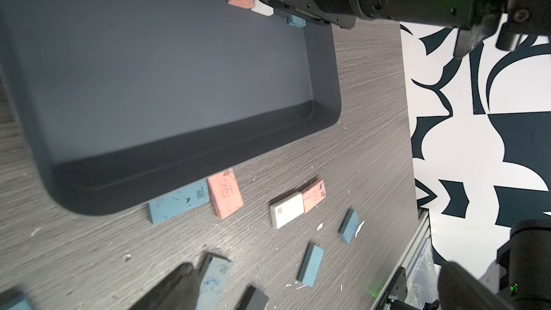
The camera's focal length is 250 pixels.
Laterally, the white eraser at [288, 209] lies away from the gripper tips by 0.029 meters to the left.
From where the picture was taken, the blue eraser at [190, 196] is about 0.207 meters away.
With respect to the gripper tips, the lateral displacement of the blue eraser at [190, 196] is 0.101 meters to the left.
The fingertips would draw level with the white eraser at [288, 209] after a forward move of 0.166 meters.
